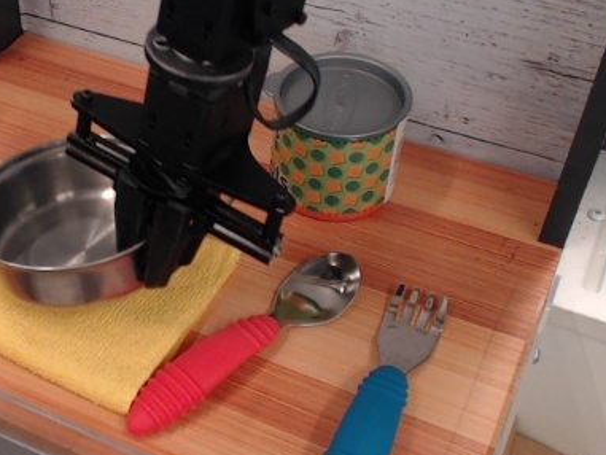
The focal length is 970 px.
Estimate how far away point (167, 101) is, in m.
0.356
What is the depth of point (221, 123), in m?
0.366
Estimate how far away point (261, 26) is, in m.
0.329
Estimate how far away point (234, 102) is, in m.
0.366
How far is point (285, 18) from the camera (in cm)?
34.2
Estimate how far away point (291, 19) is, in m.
0.348
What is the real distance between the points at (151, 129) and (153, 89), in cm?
1.7
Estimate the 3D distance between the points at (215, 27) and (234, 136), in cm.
6.6
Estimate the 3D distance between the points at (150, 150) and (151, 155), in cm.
0.3
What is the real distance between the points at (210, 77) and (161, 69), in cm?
1.8
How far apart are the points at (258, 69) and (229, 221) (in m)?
0.060
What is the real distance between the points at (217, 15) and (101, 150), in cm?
9.4
